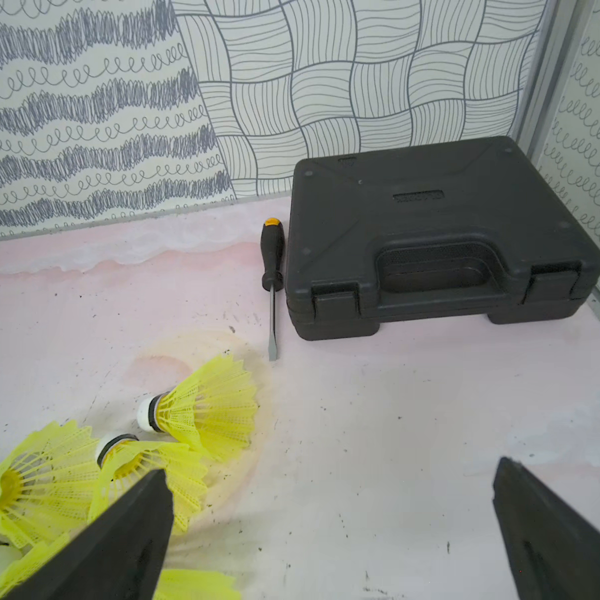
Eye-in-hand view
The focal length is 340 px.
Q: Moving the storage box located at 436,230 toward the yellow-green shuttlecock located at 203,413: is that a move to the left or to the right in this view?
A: Left
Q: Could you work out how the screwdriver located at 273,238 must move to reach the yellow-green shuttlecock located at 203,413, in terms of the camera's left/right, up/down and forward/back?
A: Left 2 centimeters, then down 12 centimeters, then back 14 centimeters
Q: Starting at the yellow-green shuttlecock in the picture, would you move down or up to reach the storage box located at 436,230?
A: Up
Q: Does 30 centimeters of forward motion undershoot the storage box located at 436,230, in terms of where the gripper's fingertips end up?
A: No
